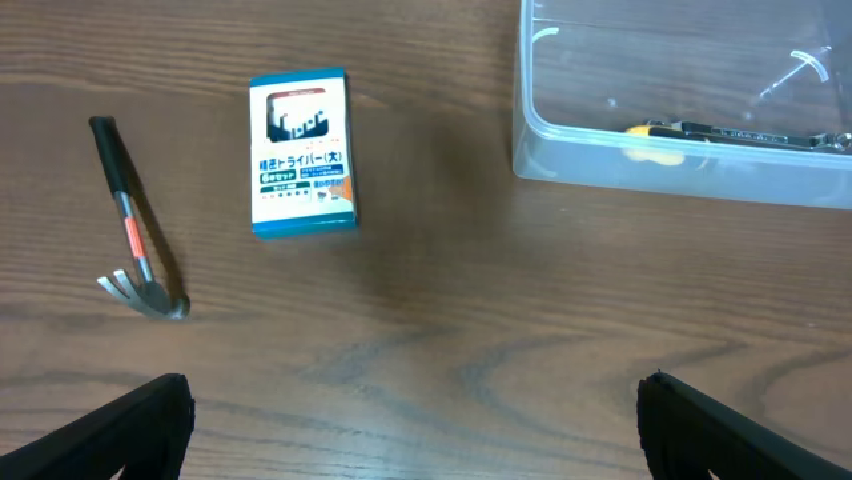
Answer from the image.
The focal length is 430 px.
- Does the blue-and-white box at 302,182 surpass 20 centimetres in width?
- no
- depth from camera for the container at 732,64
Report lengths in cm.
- roughly 38.7 centimetres
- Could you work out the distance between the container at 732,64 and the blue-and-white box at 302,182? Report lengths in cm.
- roughly 39.2 centimetres
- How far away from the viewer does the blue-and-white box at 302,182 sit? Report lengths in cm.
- roughly 32.6 centimetres
